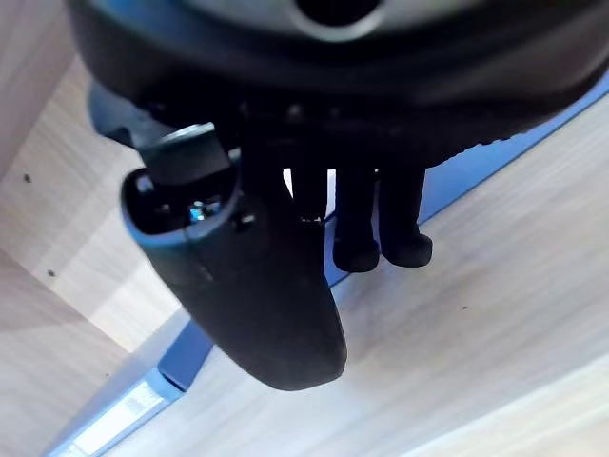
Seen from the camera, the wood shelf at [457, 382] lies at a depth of 3 in.
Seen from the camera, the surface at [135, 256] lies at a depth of 16 in.
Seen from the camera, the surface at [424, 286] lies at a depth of 5 in.
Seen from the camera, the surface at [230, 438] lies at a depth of 6 in.
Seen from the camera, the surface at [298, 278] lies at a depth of 3 in.
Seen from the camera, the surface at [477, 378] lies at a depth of 3 in.
